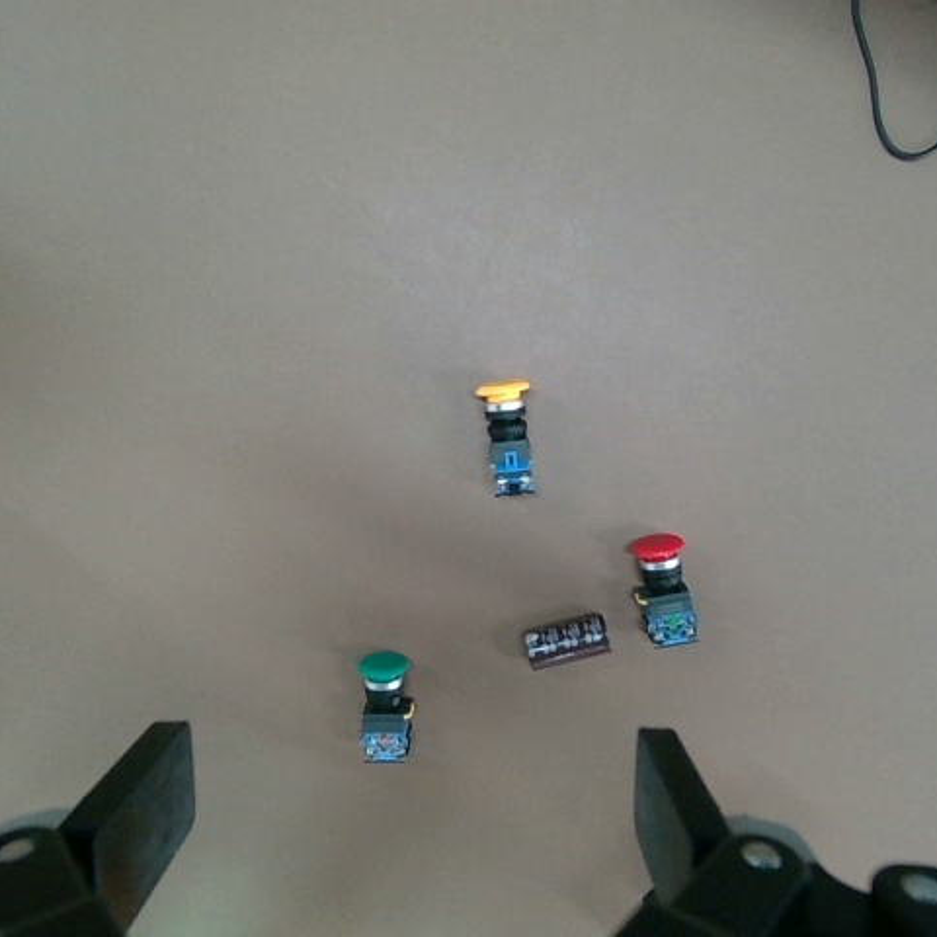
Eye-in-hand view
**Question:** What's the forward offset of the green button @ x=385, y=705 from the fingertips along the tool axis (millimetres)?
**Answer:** 390 millimetres

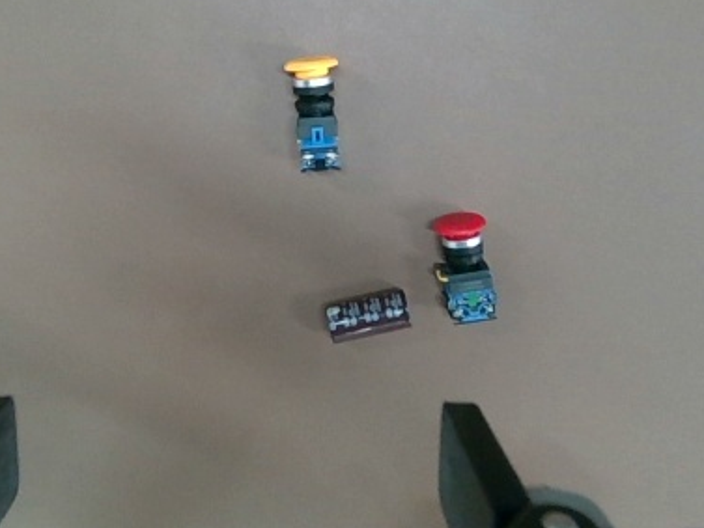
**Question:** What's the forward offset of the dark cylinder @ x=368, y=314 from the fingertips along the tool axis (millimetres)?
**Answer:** 366 millimetres

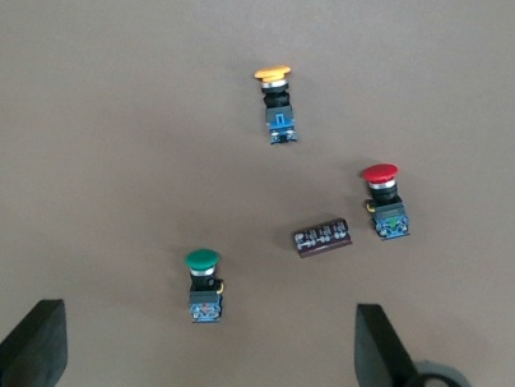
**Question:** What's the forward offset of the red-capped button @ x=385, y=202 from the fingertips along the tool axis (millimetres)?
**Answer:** 373 millimetres

